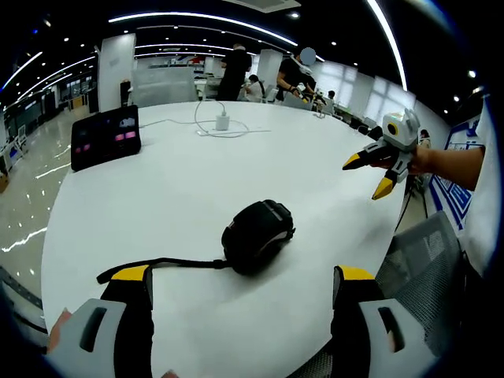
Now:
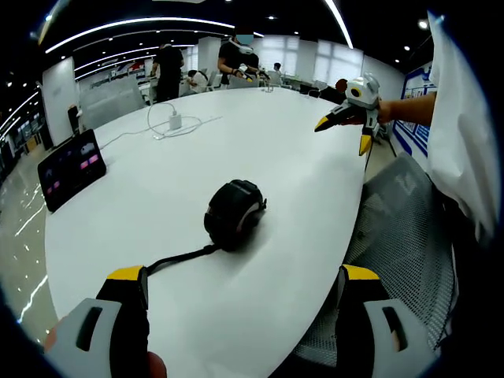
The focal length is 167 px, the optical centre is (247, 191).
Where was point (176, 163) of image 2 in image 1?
[213, 164]
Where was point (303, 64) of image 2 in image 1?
[357, 97]
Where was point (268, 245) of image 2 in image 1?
[282, 277]
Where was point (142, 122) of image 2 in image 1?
[189, 114]
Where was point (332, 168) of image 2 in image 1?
[367, 212]
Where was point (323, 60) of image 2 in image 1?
[377, 97]
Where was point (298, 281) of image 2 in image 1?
[300, 323]
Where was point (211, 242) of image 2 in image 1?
[223, 258]
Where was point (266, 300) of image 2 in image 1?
[260, 333]
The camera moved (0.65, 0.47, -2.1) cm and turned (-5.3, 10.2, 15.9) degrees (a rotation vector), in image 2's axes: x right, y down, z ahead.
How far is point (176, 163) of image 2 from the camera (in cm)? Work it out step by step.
Same point in image 1: (213, 164)
Lens distortion: small
Corrected for the turn = (213, 164) rotated by (5.3, -10.2, -15.9) degrees = (171, 162)
Disparity in x = 171 - 176 = -5 px, too small to triangulate
Depth ≈ 37.5 cm
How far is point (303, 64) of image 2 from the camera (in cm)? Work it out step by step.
Same point in image 1: (357, 97)
Lens distortion: too large to triangulate
Depth ≈ 428.4 cm
